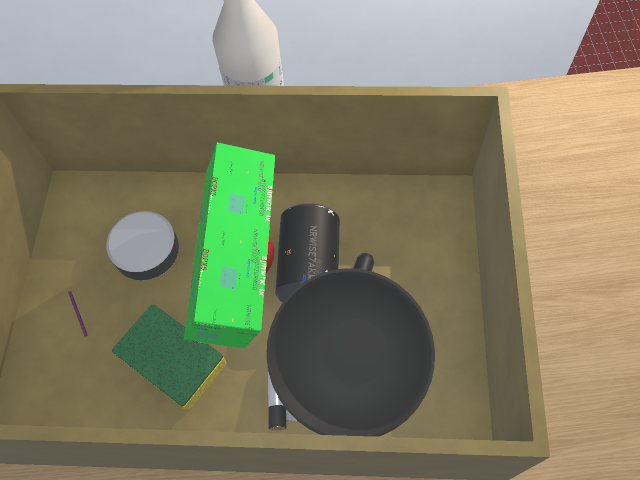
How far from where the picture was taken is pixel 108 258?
85.0cm

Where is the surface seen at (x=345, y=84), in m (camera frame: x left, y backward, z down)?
(-0.054, -1.407, -0.332)

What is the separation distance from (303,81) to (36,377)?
2.739ft

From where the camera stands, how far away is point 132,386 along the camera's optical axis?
2.539ft

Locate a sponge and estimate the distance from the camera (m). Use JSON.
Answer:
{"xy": [169, 357], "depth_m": 0.755}

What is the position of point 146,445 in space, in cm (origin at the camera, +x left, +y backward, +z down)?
(15.5, -58.8, 18.3)

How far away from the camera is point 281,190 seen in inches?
34.91

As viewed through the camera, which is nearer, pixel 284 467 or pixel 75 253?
pixel 284 467

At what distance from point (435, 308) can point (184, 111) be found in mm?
384

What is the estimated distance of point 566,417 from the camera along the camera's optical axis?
744 millimetres

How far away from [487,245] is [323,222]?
196 mm

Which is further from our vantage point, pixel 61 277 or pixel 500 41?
pixel 500 41

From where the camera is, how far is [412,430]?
2.429 feet

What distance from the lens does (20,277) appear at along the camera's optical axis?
0.828 meters

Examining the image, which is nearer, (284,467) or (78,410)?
(284,467)

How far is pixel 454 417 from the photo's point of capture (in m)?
0.745

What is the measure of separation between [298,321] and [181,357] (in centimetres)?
15.7

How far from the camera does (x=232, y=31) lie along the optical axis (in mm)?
731
